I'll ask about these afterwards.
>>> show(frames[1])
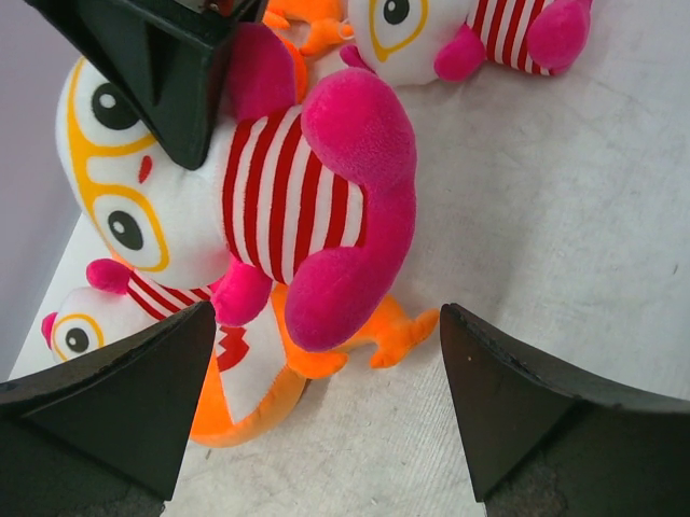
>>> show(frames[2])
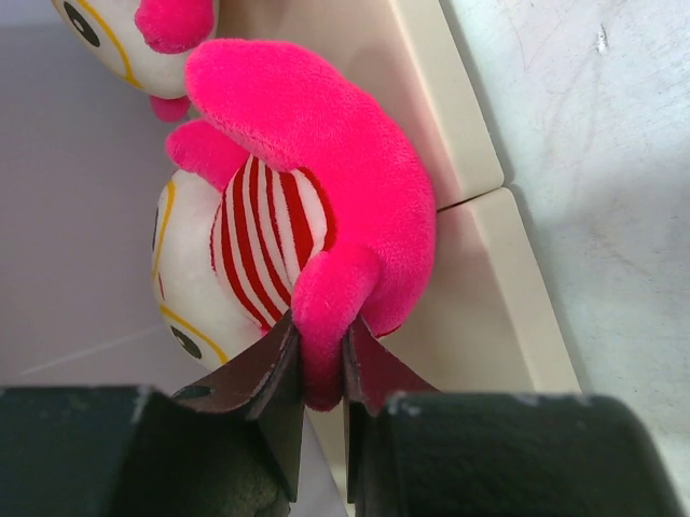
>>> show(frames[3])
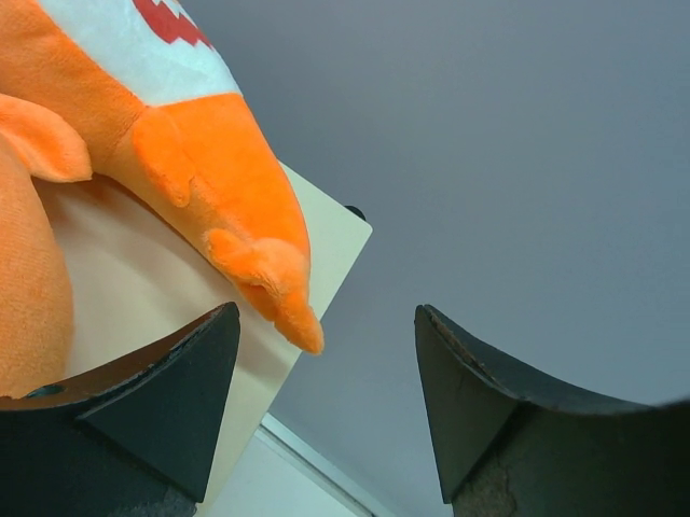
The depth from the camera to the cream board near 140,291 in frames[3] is 18.4 centimeters.
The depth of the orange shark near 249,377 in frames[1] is 30.3 centimeters.
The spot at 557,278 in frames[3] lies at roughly 33.6 centimeters from the camera.
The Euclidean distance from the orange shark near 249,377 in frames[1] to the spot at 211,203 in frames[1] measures 15.3 centimeters.
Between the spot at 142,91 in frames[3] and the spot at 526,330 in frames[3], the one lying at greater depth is the spot at 526,330 in frames[3].
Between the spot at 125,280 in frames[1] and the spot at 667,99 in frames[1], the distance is 45.6 centimeters.
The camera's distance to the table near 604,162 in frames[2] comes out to 13.3 centimeters.
